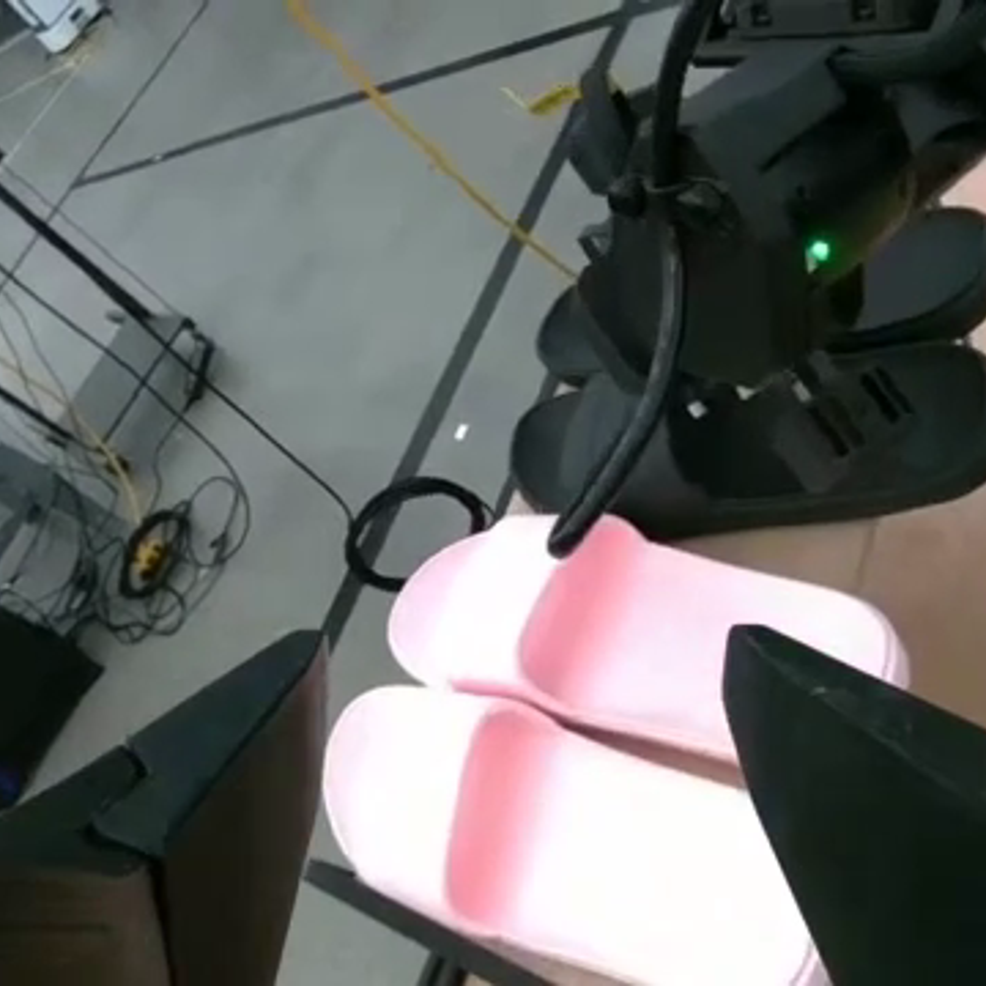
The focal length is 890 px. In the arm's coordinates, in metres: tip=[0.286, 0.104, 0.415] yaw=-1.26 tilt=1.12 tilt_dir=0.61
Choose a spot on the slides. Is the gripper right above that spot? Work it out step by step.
Slides: pixel (653, 716)
Going straight down, the gripper lands: below the picture
Offset right in the picture ≈ -0.058 m
Offset up in the picture ≈ 0.112 m
Picture right, in the arm's axes = (cos(yaw), sin(yaw)) = (cos(-1.26), sin(-1.26)) = (0.306, -0.952)
Picture up, in the arm's axes = (-sin(yaw), cos(yaw)) = (0.952, 0.306)
Move = offset right * picture right + offset up * picture up = -0.058 * (0.306, -0.952) + 0.112 * (0.952, 0.306) = (0.089, 0.089) m
Goal = tip + move = (0.286, 0.104) + (0.089, 0.089) = (0.375, 0.193) m
Distance to move = sqrt(0.089^2 + 0.089^2) = 0.126 m
Lined up (within 0.02 m)? 0.126 >= 0.02, so no
